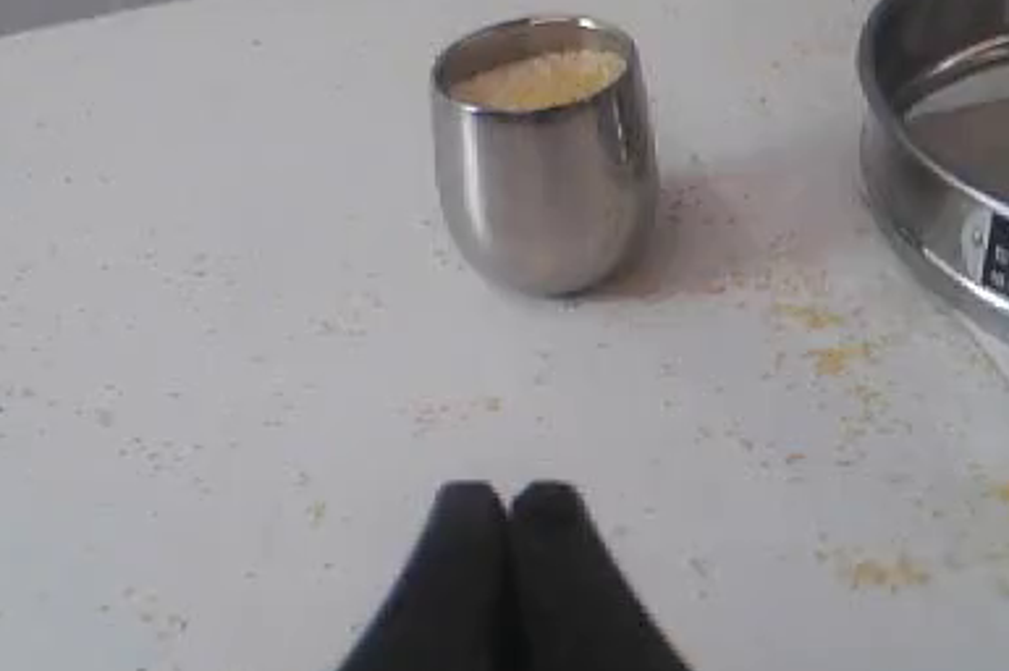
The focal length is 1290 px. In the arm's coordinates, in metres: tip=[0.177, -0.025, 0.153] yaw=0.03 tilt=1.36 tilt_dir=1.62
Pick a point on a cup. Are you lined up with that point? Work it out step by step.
Cup: at (546, 171)
Where the gripper would land if it went straight down: below the picture
Gap right in the picture ≈ 0.006 m
Gap up in the picture ≈ 0.251 m
Picture right, in the arm's axes = (cos(yaw), sin(yaw)) = (cos(0.03), sin(0.03)) = (1.000, 0.030)
Picture up, in the arm's axes = (-sin(yaw), cos(yaw)) = (-0.030, 1.000)
Move = gap right × picture right + gap up × picture up = 0.006 × (1.000, 0.030) + 0.251 × (-0.030, 1.000) = (-0.002, 0.251) m
New position = tip + move = (0.177, -0.025) + (-0.002, 0.251) = (0.175, 0.226) m
Distance to move = √((-0.002)² + 0.251²) = 0.251 m
Lined up (within 0.02 m)? 0.251 ≥ 0.02, so no
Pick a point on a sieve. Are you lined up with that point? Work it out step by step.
Sieve: at (921, 171)
Where the gripper would land if it went straight down: below the picture
Gap right in the picture ≈ 0.110 m
Gap up in the picture ≈ 0.233 m
Picture right, in the arm's axes = (cos(yaw), sin(yaw)) = (cos(0.03), sin(0.03)) = (1.000, 0.030)
Picture up, in the arm's axes = (-sin(yaw), cos(yaw)) = (-0.030, 1.000)
Move = gap right × picture right + gap up × picture up = 0.110 × (1.000, 0.030) + 0.233 × (-0.030, 1.000) = (0.103, 0.236) m
New position = tip + move = (0.177, -0.025) + (0.103, 0.236) = (0.280, 0.211) m
Distance to move = √(0.103² + 0.236²) = 0.257 m
Lined up (within 0.02 m)? 0.257 ≥ 0.02, so no
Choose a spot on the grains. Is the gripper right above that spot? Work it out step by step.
Grains: at (541, 77)
Where the gripper would land if it went straight down: below the picture
Gap right in the picture ≈ 0.006 m
Gap up in the picture ≈ 0.295 m
Picture right, in the arm's axes = (cos(yaw), sin(yaw)) = (cos(0.03), sin(0.03)) = (1.000, 0.030)
Picture up, in the arm's axes = (-sin(yaw), cos(yaw)) = (-0.030, 1.000)
Move = gap right × picture right + gap up × picture up = 0.006 × (1.000, 0.030) + 0.295 × (-0.030, 1.000) = (-0.003, 0.295) m
New position = tip + move = (0.177, -0.025) + (-0.003, 0.295) = (0.174, 0.270) m
Distance to move = √((-0.003)² + 0.295²) = 0.295 m
Lined up (within 0.02 m)? 0.295 ≥ 0.02, so no
